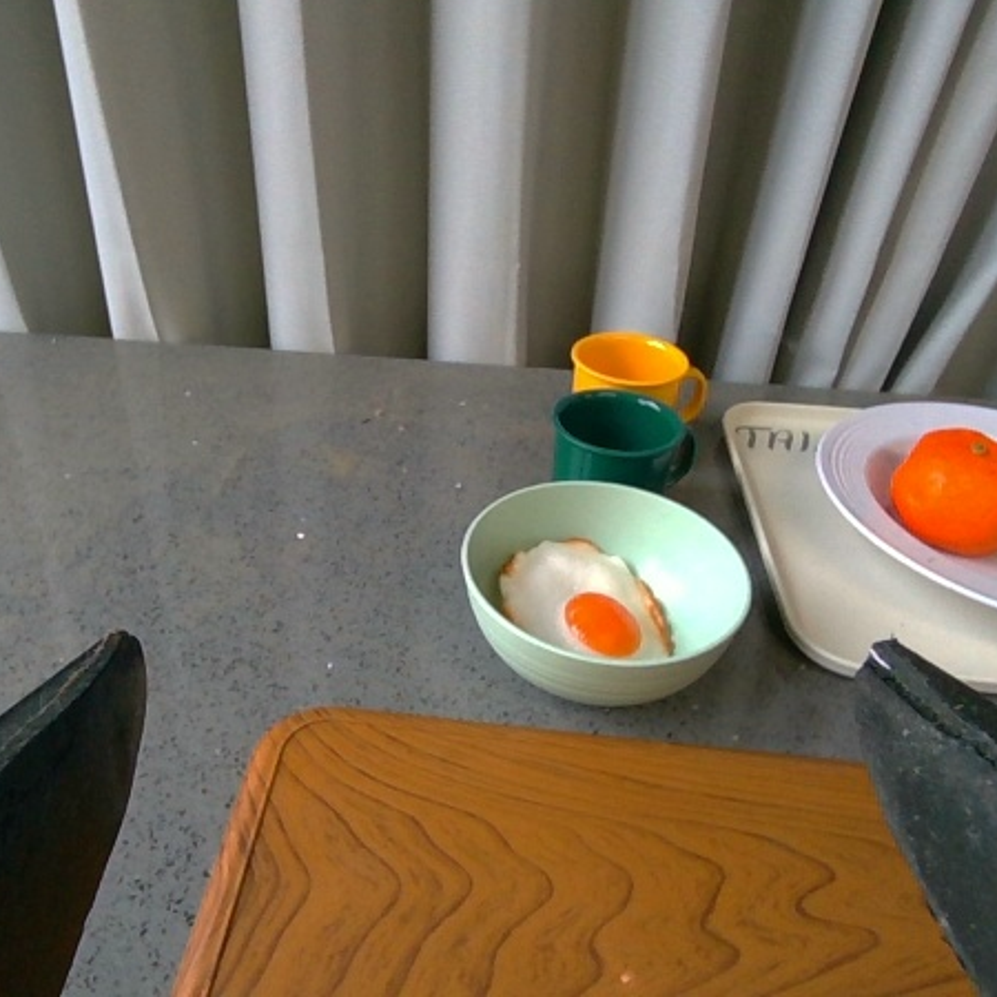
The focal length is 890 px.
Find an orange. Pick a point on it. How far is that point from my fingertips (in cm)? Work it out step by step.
Where the fingertips would meet: at (490, 664), depth ~ 10.2 cm
Orange: at (969, 492), depth ~ 47.2 cm
Ahead = object depth - fingertip depth = 47.2 - 10.2 = 37.0 cm
Right of the fingertips ~ 29.0 cm
Down from the fingertips ~ -1.3 cm
Total distance = sqrt(ahead**2 + right**2 + down**2) = sqrt(37.0**2 + 29.0**2 + (-1.3)**2) = 47.0 cm
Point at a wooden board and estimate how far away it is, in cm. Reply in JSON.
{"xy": [410, 854], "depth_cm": 32.5}
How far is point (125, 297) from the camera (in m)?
0.705
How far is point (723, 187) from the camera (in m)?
0.635
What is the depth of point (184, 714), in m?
0.394
